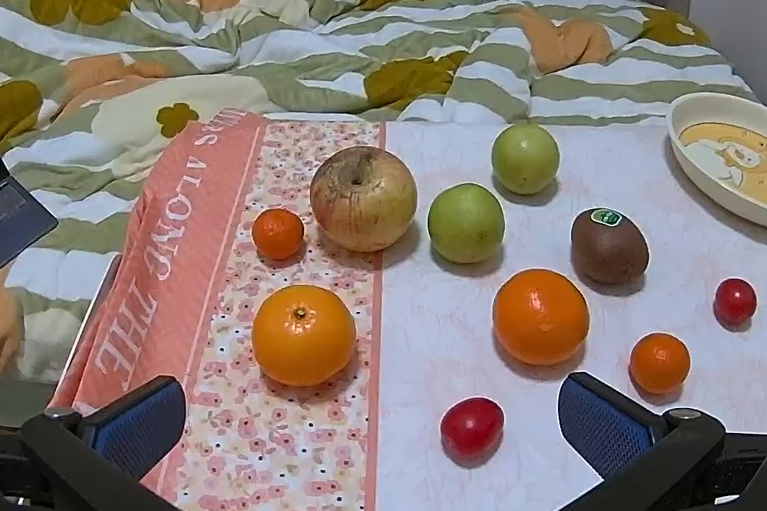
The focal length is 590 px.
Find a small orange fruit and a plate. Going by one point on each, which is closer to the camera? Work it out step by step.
Small orange fruit: at (538, 308), depth ≈ 31.9 cm
Plate: at (747, 157), depth ≈ 48.9 cm
Compare the depths: 31.9 < 48.9
Closer: small orange fruit
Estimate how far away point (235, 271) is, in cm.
40.0
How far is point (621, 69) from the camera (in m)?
1.006
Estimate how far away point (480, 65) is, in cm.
90.3
